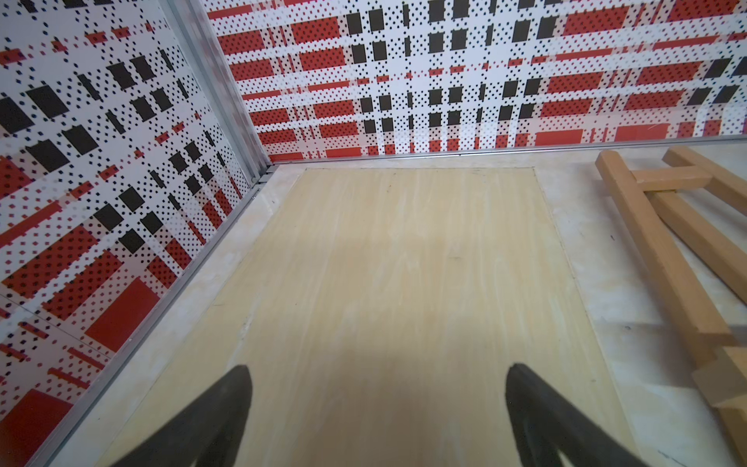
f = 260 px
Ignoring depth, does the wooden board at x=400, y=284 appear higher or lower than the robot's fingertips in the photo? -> Higher.
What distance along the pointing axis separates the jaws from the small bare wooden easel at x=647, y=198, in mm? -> 171mm.
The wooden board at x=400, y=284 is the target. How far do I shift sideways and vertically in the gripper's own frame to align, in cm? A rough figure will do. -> 2cm to the right; 5cm down.
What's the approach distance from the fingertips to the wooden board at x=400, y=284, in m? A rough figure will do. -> 0.12m.
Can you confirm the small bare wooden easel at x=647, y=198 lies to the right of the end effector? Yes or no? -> Yes.
